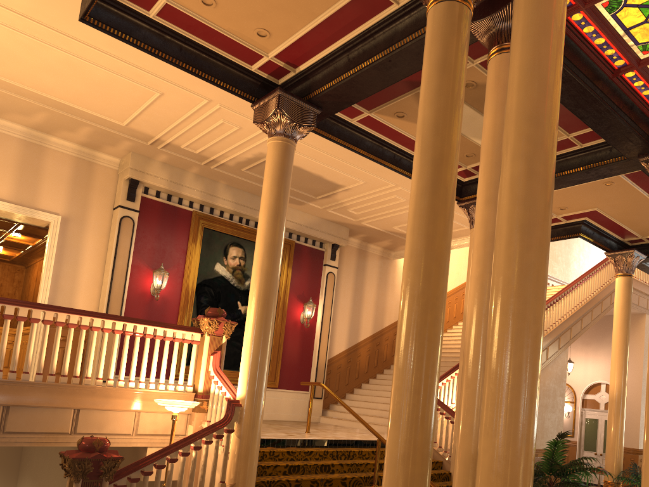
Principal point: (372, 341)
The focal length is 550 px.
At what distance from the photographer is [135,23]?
609cm

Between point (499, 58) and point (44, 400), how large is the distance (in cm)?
594

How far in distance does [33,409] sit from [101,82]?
4.67 metres

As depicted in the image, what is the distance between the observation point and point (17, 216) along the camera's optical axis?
31.5 feet

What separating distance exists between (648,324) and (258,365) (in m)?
15.6

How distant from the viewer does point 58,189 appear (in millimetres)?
9853

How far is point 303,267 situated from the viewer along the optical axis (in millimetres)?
13135

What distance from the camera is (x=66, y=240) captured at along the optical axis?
9.93 m

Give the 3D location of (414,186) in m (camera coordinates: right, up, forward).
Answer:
(0.34, 1.18, 4.18)

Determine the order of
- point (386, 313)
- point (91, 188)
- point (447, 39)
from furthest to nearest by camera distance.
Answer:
1. point (386, 313)
2. point (91, 188)
3. point (447, 39)

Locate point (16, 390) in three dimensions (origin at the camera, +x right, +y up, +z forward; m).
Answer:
(-3.90, -0.55, 6.12)

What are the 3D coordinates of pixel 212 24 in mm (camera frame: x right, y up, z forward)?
(-1771, 3517, 6111)

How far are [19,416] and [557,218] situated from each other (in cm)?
987

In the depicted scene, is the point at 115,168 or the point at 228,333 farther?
the point at 115,168

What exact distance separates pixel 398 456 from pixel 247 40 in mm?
5210

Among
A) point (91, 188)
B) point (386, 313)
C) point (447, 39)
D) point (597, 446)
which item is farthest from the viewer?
point (597, 446)

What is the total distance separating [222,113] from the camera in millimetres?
8378

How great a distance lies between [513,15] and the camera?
148 inches

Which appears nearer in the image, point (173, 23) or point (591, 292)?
point (173, 23)

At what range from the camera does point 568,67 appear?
5.90 m

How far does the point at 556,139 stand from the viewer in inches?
140

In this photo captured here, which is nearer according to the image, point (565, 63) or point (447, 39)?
point (447, 39)

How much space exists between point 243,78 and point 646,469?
727 centimetres
